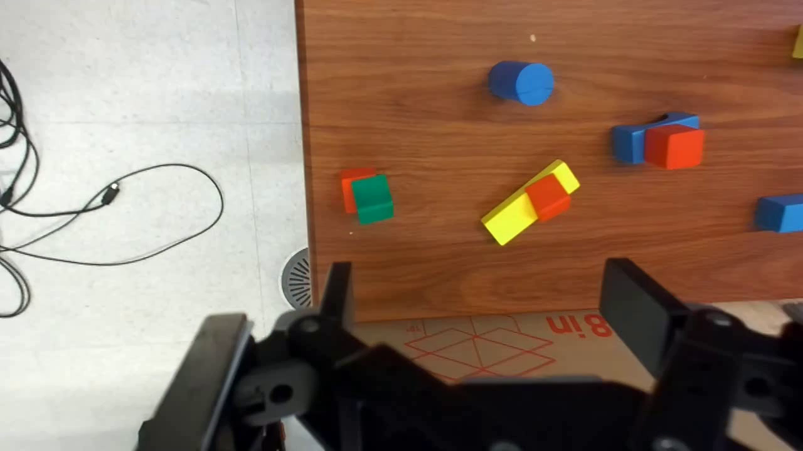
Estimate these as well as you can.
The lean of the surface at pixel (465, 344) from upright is 18°.
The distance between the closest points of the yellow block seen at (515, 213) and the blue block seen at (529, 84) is 7.6 cm.
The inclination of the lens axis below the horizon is 67°.
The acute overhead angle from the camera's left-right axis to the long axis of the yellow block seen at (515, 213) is 40°.
